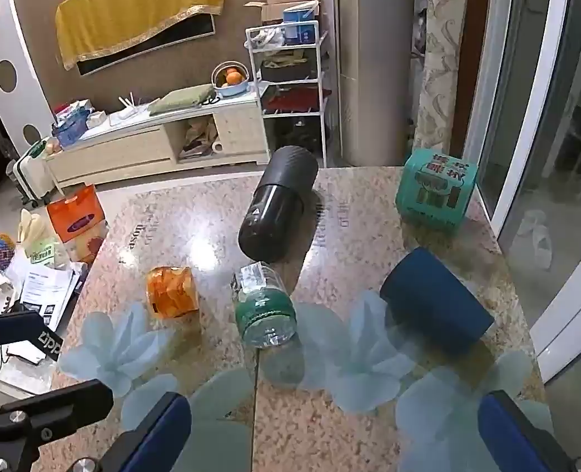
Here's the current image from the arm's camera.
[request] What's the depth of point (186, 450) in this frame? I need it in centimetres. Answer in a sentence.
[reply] It's roughly 29.4 centimeters from the lens.
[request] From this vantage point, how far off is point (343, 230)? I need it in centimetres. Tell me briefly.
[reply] About 48.1 centimeters.
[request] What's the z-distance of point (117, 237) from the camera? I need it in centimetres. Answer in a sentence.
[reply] That's 55.9 centimeters.
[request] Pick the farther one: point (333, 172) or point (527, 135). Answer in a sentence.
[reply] Point (527, 135) is farther.
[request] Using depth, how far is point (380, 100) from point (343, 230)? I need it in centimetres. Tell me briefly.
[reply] Around 136.6 centimeters, point to point.
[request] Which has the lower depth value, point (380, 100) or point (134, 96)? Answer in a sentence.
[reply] Point (380, 100) is in front.
